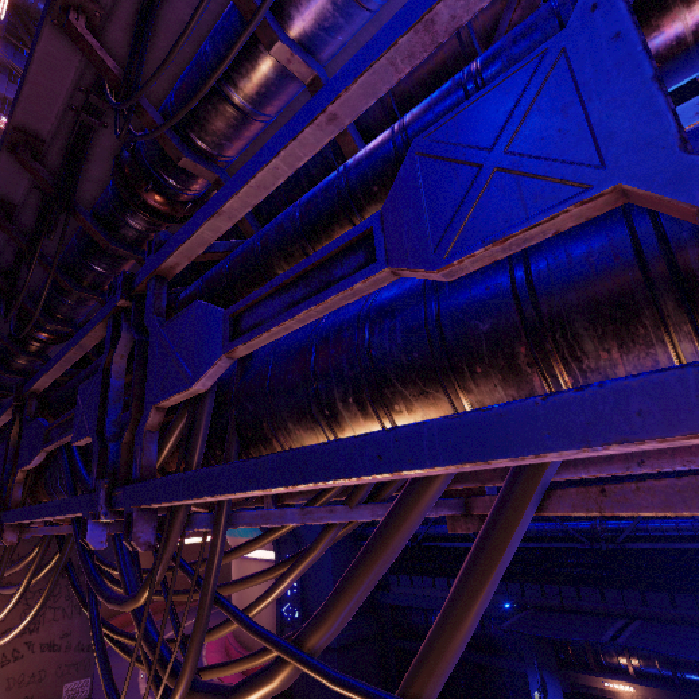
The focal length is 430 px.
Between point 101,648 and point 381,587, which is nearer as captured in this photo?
point 101,648

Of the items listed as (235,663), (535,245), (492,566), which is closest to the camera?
(535,245)

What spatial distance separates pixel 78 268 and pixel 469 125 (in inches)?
249

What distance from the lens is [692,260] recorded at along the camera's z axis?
5.59ft

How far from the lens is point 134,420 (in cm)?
382

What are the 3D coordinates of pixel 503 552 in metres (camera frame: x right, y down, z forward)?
(0.82, 1.10, 2.34)

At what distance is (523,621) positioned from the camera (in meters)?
18.7

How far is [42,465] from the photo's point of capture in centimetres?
715

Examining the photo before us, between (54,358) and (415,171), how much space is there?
6.33 m

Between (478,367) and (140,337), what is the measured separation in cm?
333

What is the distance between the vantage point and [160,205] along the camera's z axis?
16.3ft

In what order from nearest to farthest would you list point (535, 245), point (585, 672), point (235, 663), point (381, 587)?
point (535, 245), point (235, 663), point (585, 672), point (381, 587)

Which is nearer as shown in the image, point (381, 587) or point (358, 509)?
point (358, 509)

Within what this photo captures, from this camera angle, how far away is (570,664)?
20735 millimetres

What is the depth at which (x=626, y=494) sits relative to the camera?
1.77m

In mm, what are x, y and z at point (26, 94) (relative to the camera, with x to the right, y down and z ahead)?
(-3533, -2766, 4575)

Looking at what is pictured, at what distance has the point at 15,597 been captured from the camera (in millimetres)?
8512

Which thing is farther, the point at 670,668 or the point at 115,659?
the point at 115,659

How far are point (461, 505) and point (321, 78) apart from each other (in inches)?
146

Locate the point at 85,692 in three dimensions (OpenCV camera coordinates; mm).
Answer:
(-9918, 12895, 14995)

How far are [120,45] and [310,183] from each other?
2.38 m

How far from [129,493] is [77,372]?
16.6 ft

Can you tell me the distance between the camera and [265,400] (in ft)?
10.7
